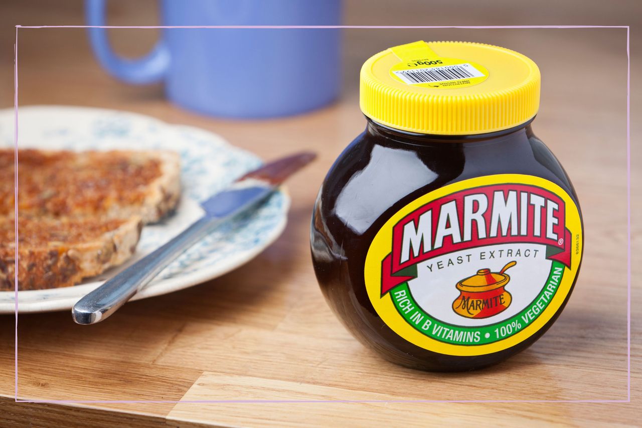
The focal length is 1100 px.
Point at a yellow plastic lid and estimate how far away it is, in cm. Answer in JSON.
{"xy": [449, 87], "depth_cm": 42.2}
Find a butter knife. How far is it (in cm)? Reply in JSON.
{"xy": [188, 237], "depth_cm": 52.3}
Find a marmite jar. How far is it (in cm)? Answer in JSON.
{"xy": [447, 210], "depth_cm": 42.4}
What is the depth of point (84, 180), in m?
0.616
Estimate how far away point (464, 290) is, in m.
0.434
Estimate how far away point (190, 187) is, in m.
0.636
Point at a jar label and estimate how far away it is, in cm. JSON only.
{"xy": [476, 263], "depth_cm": 43.0}
